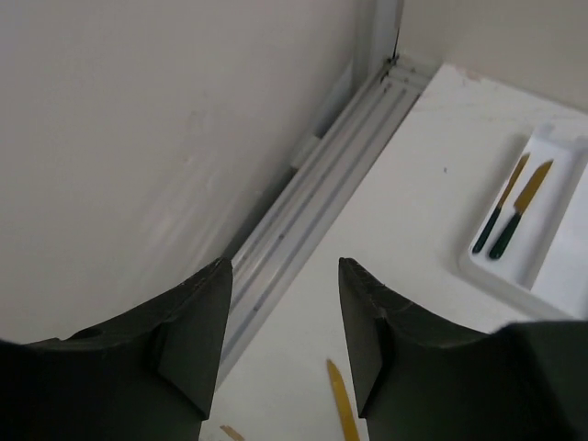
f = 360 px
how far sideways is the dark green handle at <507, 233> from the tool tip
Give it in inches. About 11.4 inches to the right.
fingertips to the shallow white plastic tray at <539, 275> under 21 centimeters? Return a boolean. false
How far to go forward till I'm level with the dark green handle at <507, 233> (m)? The dark green handle at <507, 233> is 0.211 meters ahead.
